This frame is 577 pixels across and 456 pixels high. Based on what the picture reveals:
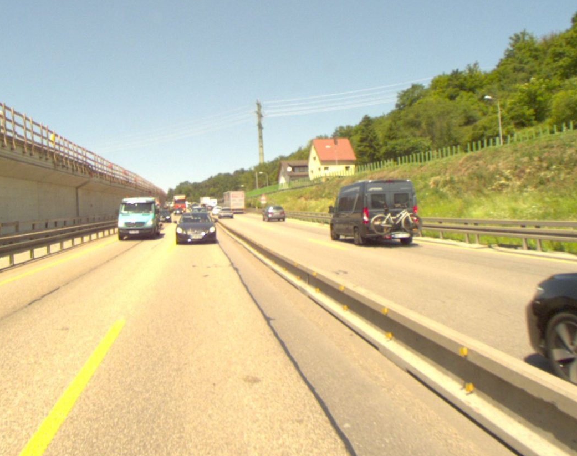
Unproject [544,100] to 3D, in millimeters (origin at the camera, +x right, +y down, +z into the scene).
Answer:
(28621, -14890, 64990)

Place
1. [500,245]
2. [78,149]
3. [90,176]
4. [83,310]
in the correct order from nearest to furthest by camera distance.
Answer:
[83,310], [500,245], [78,149], [90,176]

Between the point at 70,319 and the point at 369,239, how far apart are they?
42.6 ft

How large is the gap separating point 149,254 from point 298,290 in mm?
10450

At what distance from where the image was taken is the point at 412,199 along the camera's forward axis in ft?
60.4

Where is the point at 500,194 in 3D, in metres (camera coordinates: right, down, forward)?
(14.19, -2.41, 38.62)

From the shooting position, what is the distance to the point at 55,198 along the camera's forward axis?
31.8 m

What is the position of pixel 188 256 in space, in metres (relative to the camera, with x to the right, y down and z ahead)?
(-3.64, 1.01, 17.33)

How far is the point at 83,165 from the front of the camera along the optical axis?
116ft

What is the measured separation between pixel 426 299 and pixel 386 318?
390 cm

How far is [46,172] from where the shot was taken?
2692cm

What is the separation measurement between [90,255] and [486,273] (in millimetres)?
13062

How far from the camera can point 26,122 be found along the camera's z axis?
75.1ft

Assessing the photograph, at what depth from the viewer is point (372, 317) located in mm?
5716

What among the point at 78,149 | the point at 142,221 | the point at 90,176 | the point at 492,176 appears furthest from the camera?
the point at 492,176

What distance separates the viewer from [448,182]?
46711 mm

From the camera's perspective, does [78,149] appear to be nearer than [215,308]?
No

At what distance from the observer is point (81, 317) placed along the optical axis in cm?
767

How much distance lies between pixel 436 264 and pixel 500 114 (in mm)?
56843

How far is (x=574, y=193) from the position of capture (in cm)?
3227

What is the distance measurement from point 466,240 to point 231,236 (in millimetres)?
11631

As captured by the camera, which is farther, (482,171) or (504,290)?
(482,171)

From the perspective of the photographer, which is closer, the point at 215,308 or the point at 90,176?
the point at 215,308
